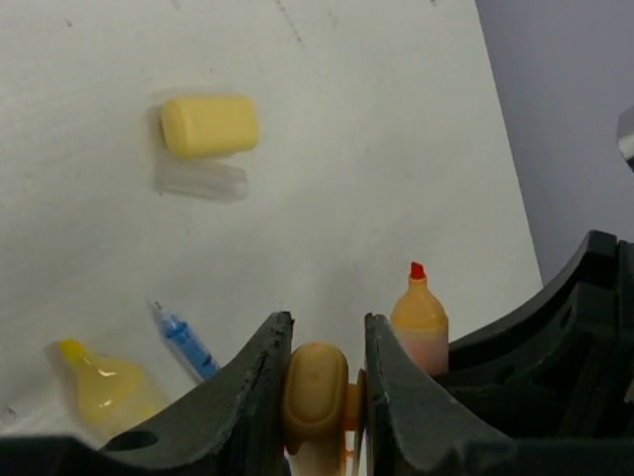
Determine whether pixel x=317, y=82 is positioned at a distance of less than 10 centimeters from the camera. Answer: No
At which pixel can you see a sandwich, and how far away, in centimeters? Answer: No sandwich in view, so I can't say.
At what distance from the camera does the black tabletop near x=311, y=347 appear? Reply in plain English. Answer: I can't answer that: there isn't a black tabletop in the photo.
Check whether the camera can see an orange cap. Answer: Yes
